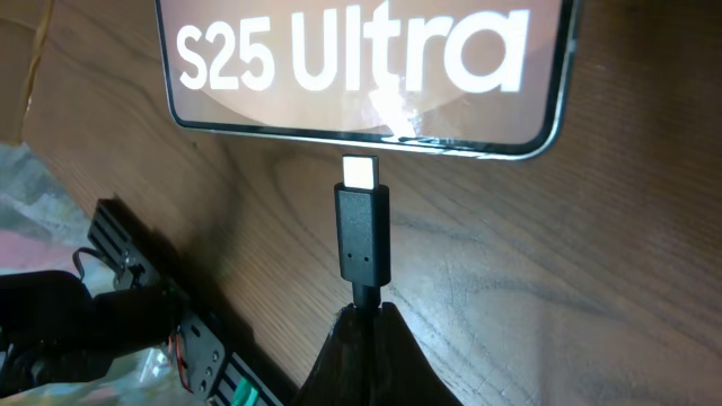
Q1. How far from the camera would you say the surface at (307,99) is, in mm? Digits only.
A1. 59

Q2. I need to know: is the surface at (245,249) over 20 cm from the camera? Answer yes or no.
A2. Yes

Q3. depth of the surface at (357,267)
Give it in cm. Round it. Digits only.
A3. 9

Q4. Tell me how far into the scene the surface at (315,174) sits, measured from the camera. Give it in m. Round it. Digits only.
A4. 0.33

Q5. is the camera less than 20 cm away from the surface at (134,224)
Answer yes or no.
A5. No

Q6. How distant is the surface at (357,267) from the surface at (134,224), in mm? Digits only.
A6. 475

